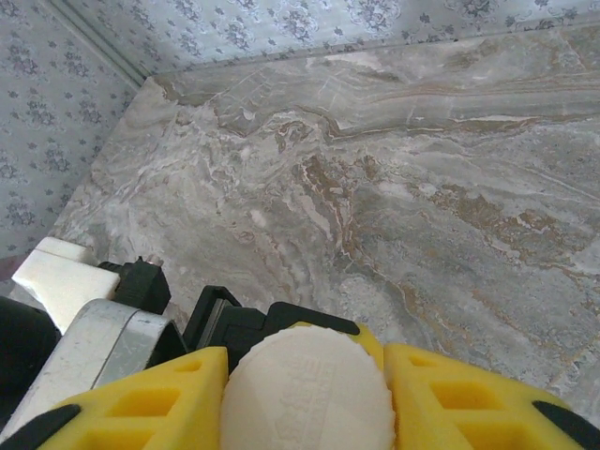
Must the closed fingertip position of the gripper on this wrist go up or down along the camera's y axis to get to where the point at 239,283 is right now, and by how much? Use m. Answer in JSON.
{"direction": "down", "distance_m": 0.027}

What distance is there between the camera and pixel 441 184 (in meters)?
0.338

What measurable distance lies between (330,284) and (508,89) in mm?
255

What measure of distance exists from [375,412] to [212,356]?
0.124 ft

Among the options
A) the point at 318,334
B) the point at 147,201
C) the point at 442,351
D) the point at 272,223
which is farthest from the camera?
the point at 147,201

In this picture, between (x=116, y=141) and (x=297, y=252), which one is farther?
(x=116, y=141)

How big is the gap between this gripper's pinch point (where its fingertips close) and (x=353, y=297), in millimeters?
240

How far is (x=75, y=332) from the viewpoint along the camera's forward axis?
91mm

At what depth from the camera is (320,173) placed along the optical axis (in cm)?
41.1

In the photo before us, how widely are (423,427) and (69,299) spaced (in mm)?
99

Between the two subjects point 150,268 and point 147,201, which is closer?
point 150,268

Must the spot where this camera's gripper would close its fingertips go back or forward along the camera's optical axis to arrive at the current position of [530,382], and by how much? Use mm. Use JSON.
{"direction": "forward", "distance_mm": 150}

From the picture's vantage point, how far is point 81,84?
0.698m

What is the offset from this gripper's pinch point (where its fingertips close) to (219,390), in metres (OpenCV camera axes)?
(-0.019, 0.001, -0.013)

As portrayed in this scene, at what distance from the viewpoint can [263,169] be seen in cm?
45.7

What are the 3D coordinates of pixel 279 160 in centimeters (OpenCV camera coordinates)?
(-2.6, -7.9, 45.0)

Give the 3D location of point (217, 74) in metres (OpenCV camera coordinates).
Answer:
(-0.142, -0.255, 0.616)

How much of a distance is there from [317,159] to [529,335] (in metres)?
0.268

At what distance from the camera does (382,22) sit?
1.489ft

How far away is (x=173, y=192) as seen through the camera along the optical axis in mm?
521

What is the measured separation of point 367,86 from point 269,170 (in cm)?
15.5

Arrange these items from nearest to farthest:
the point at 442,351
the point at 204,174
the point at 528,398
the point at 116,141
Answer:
the point at 528,398 < the point at 442,351 < the point at 204,174 < the point at 116,141

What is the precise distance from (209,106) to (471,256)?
0.455 metres

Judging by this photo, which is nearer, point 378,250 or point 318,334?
point 318,334

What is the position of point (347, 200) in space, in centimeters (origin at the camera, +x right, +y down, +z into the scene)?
(4.7, -2.6, 37.8)

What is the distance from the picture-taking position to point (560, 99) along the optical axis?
0.322m

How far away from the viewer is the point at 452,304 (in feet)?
0.943
